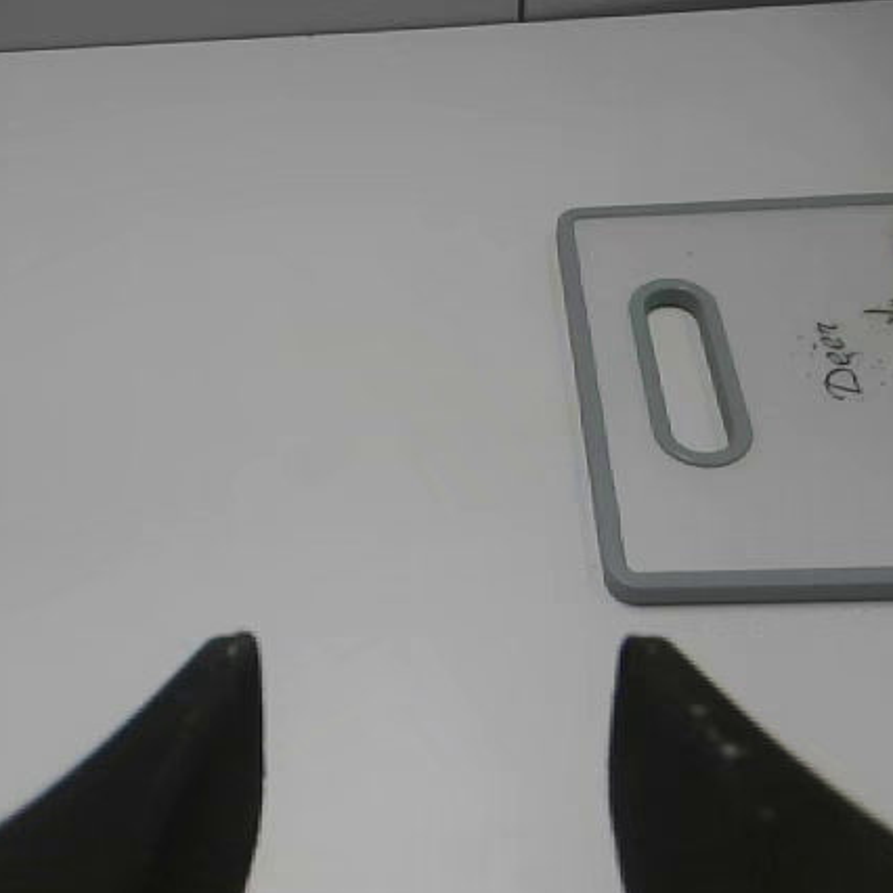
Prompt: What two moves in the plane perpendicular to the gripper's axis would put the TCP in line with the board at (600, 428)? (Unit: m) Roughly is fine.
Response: 0.07 metres right; 0.08 metres down

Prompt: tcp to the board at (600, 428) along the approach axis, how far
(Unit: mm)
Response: 308 millimetres

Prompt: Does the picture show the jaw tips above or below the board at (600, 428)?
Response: below

